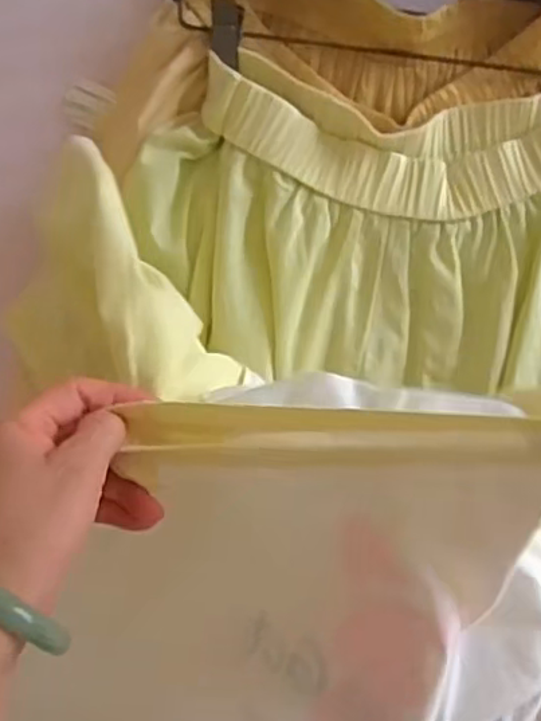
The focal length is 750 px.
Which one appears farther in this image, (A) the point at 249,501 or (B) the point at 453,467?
(A) the point at 249,501

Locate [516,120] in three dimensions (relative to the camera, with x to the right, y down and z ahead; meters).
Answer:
(0.163, -0.158, 0.509)

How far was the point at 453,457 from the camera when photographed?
34.2 cm

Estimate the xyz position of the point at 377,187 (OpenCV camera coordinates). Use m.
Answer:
(0.071, -0.113, 0.506)

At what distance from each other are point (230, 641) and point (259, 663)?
0.03m

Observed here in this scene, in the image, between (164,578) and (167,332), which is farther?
(164,578)

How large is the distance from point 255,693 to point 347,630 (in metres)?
0.08

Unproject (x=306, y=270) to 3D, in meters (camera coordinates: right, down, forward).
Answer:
(0.025, -0.059, 0.510)

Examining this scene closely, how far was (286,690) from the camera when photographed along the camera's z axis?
474 millimetres

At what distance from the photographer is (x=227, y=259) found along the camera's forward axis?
0.51 meters

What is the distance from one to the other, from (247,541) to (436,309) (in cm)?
20.3

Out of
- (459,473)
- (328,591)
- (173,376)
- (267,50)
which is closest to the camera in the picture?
(459,473)

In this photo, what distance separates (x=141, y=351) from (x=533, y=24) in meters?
0.34

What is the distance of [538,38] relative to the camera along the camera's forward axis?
51.2cm

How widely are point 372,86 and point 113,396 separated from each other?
0.959ft

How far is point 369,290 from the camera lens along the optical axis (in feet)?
1.70

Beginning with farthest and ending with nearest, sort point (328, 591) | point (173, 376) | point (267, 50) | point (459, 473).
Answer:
point (267, 50)
point (328, 591)
point (173, 376)
point (459, 473)

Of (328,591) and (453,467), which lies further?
(328,591)

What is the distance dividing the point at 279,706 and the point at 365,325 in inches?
10.33

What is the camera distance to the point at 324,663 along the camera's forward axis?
469mm

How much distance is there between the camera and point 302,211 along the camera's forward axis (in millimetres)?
505

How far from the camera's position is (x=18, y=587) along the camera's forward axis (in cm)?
29.7

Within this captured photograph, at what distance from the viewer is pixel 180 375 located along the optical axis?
41.9 cm
